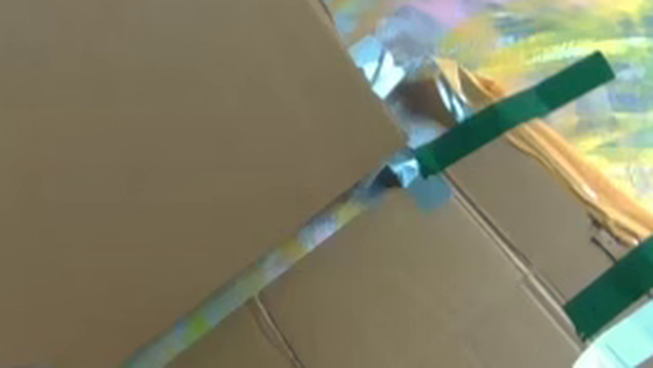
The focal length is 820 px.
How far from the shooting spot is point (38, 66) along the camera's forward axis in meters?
0.70

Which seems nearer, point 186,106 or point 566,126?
point 186,106

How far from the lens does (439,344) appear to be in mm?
1027

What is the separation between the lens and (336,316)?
3.588 feet

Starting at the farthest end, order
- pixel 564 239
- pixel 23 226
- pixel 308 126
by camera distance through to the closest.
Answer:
pixel 564 239 > pixel 308 126 > pixel 23 226

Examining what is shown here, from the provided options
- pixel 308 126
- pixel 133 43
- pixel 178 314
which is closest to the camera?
pixel 133 43

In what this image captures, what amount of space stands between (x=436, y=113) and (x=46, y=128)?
1.865 ft

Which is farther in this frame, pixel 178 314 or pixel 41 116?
pixel 178 314

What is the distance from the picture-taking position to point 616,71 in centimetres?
108.9

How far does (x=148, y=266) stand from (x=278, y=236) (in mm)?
187

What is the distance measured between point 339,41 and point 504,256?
1.172 feet

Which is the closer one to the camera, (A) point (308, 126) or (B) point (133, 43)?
(B) point (133, 43)

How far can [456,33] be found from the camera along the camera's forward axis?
3.913 feet

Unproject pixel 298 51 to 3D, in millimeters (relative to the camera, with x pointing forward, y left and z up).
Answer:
(858, 31, 136)

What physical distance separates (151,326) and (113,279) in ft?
0.48

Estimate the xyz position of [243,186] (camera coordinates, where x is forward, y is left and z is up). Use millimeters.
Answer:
(971, 101, -4)

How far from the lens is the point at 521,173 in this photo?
1.08 metres

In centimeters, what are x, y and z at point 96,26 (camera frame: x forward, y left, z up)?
(70.4, 20.3, 13.8)

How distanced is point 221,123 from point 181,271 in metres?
0.25

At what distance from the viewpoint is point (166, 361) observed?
1.17m

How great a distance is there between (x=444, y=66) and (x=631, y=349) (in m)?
0.45

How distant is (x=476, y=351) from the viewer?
100.6 centimetres

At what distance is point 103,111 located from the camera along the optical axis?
2.538 ft
